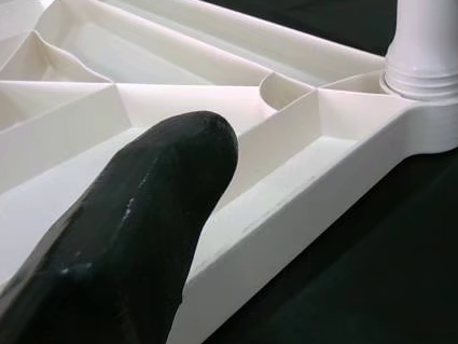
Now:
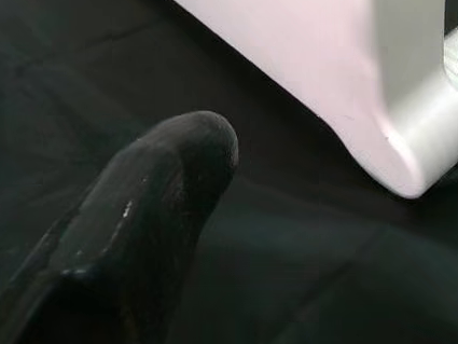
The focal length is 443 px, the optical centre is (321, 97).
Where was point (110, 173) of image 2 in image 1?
on the gripper
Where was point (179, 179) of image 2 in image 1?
on the gripper
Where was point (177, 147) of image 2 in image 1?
on the gripper
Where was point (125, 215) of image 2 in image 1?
on the gripper
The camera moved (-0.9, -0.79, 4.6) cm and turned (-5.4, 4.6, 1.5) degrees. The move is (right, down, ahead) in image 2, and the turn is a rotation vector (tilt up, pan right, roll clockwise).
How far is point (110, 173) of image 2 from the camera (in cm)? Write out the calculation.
In image 1: it moves with the camera, so can't triangulate
Depth by eye ≈ 7.0 cm
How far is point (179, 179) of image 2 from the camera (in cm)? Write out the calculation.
In image 1: it moves with the camera, so can't triangulate
Depth by eye ≈ 7.2 cm
